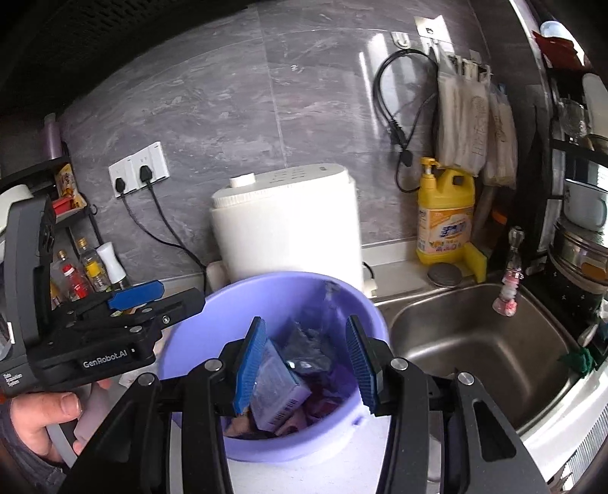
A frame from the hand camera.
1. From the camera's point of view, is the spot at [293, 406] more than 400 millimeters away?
no
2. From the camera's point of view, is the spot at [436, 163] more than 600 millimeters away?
no
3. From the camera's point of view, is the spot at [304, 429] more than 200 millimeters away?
no
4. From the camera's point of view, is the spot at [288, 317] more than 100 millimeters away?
yes
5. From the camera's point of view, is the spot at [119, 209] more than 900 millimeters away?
no
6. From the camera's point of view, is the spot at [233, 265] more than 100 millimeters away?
yes
